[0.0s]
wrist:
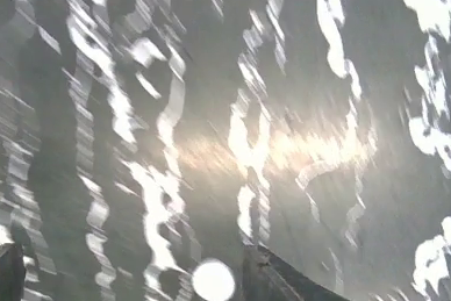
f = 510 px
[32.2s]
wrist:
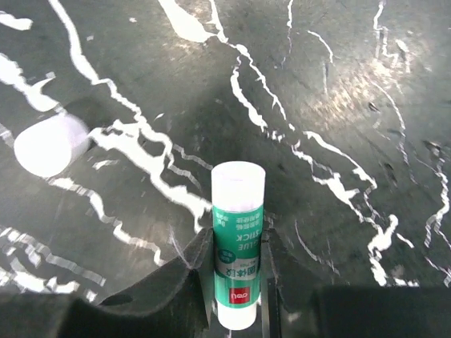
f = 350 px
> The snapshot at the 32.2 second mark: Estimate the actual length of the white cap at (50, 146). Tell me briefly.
About 2.9 centimeters, I think.
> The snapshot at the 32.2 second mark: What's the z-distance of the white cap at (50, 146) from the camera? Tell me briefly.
Its depth is about 13.5 centimeters.
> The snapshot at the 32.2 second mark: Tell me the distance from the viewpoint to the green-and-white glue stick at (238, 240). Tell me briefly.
13.1 centimeters.
